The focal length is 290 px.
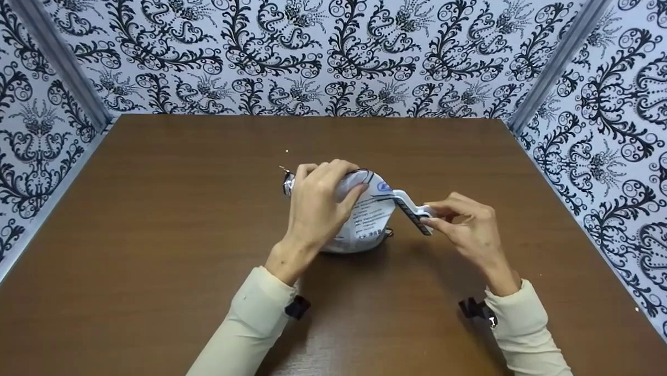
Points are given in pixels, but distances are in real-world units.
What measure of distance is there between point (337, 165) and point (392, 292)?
0.263 metres

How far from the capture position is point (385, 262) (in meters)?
0.546

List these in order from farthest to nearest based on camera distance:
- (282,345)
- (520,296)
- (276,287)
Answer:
(282,345)
(520,296)
(276,287)

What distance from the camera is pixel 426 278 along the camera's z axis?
532 mm

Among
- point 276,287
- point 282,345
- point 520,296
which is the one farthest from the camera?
point 282,345

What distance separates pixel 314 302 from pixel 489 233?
29.7 cm

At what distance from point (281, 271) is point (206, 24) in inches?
22.29

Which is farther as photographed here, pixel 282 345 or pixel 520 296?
pixel 282 345

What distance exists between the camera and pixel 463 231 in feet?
1.432

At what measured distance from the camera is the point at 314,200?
0.370m

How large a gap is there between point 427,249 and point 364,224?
0.185 metres

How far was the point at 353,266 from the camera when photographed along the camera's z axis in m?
0.535

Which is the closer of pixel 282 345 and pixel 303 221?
pixel 303 221

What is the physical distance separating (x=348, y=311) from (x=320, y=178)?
0.808 feet

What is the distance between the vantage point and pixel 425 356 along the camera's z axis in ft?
1.472

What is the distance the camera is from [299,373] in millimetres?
423

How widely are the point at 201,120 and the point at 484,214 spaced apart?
2.423ft

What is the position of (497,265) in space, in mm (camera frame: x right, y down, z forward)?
(235, 110, 411)

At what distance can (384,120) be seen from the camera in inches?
33.14

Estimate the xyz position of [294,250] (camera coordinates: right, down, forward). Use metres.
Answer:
(-0.050, 0.079, 0.365)

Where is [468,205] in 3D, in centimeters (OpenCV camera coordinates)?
(20.5, 2.6, 43.7)

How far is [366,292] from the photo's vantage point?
0.508 meters
